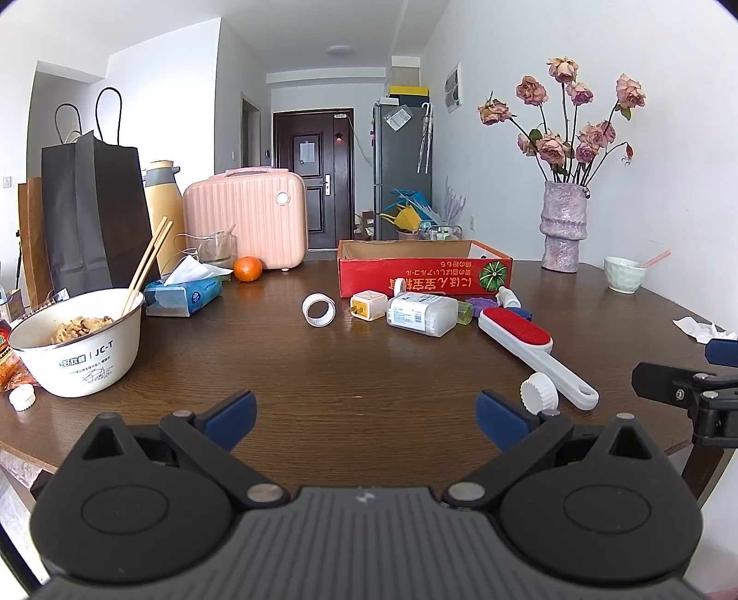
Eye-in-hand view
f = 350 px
(1) Depth of the surface at x=381, y=357 from the viewer, in centimeters? Tell me briefly.
Solution: Roughly 41.3 centimetres from the viewpoint.
(2) Compare the depth of the surface at x=449, y=347 and the surface at x=212, y=259. Which is farther? Tell me briefly.
Solution: The surface at x=212, y=259.
(3) Tell me the distance between the camera and the surface at x=158, y=185. Use centimeters. Tell me briefly.
Solution: Estimated at 73.1 centimetres.
(4) Find the distance between the surface at x=256, y=23 and the camera. Use centimeters. Tell me briefly.
Solution: Somewhere near 238.3 centimetres.
(5) Could you check which is nearer to the camera, the surface at x=320, y=419 or the surface at x=624, y=482? Tell me briefly.
Solution: It looks like the surface at x=624, y=482 is nearer.
(6) What's the length of the vector from the surface at x=381, y=357 to the surface at x=212, y=259, in centimeters? Tell me briefly.
Solution: 49.9 centimetres
(7) How far are the surface at x=449, y=347 and the surface at x=320, y=419 from each other, in centimeters? Tell me briefly.
Solution: Approximately 20.5 centimetres.
